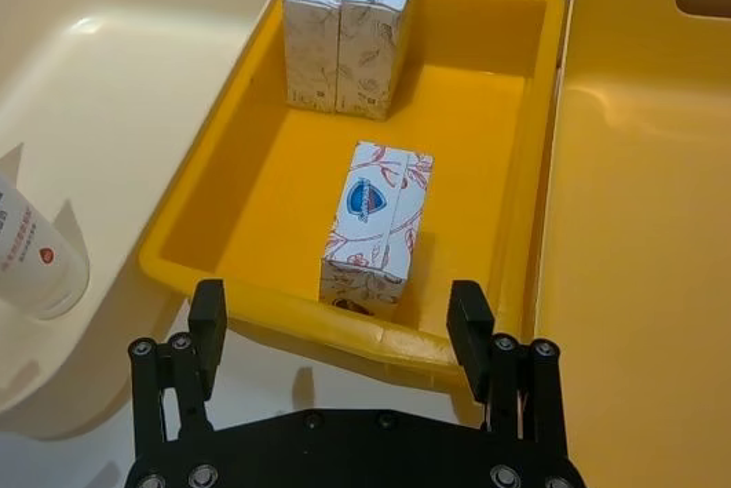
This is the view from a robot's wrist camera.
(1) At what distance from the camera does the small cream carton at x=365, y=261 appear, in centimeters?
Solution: 21 centimeters
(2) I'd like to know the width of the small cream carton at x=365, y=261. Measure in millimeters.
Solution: 33 millimeters
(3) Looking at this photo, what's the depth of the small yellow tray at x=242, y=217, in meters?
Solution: 0.35 meters
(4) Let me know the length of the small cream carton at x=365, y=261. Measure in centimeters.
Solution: 7 centimeters
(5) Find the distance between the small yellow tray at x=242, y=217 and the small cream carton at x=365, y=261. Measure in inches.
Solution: 6 inches
